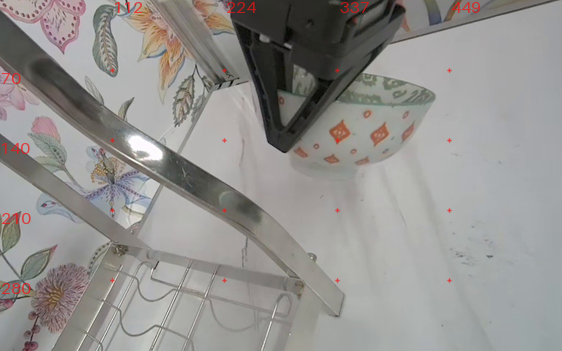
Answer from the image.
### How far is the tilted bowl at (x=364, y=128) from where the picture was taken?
The camera is 8.0 inches from the tilted bowl at (x=364, y=128).

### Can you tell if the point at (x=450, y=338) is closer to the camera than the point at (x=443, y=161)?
yes

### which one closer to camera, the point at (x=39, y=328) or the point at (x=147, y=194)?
the point at (x=39, y=328)

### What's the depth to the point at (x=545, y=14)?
About 16.2 inches from the camera.

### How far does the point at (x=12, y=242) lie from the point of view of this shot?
Around 17.7 inches.

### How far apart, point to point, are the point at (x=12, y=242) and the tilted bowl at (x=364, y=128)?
~19.1 inches

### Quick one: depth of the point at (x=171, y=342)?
15.2 inches, roughly.

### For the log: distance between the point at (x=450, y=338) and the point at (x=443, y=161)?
About 5.8 inches apart.

